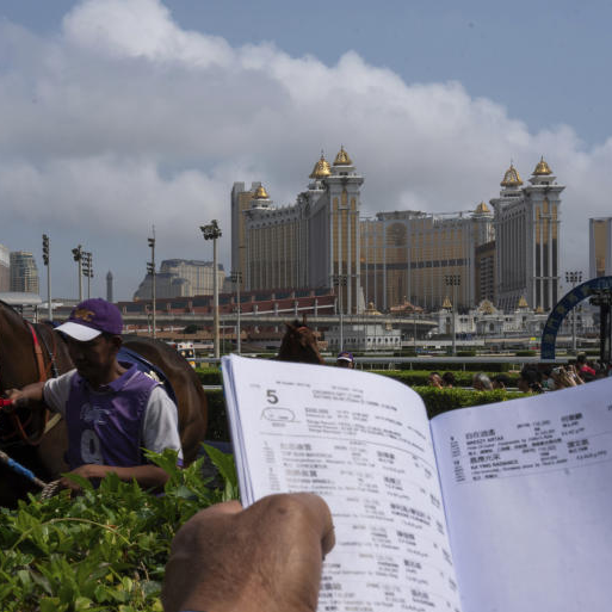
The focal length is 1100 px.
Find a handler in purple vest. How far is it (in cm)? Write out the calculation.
Position in the image: (106, 401)
Opposite edges: (70, 315), (144, 487)
Size in the image = sqrt((144 - 70)**2 + (487 - 315)**2) = 187 px
Actual size ~ 63.6 cm
Depth = focal length * actual size / size in the image = 1100 * 63.6 / 187 = 374.1 cm
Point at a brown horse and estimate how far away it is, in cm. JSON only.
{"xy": [7, 372], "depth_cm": 389.9}
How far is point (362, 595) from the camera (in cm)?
183.0
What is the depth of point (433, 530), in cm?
191.1
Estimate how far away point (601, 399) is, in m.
1.940
